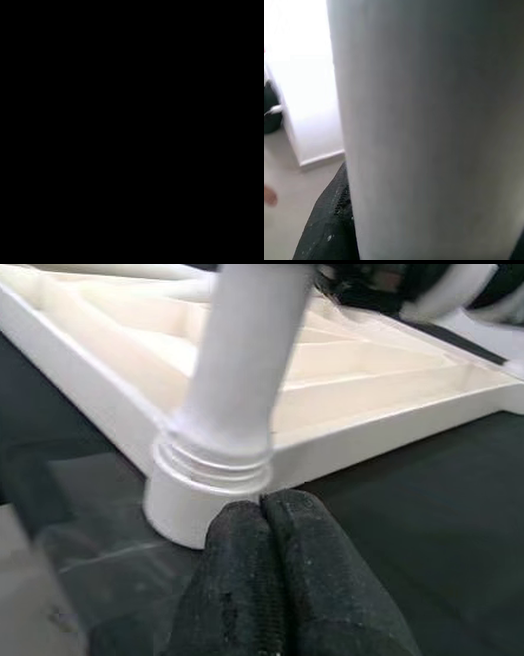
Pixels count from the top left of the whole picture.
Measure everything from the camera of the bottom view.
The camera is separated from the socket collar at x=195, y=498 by 0.193 meters.
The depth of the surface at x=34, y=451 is 0.239 meters.
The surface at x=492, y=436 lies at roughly 0.433 meters from the camera.
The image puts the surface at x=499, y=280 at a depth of 0.153 meters.
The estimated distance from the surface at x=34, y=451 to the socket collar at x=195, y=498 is 0.103 meters.
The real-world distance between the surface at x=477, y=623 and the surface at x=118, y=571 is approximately 0.156 meters.
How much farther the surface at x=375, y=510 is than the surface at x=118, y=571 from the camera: 0.086 meters.
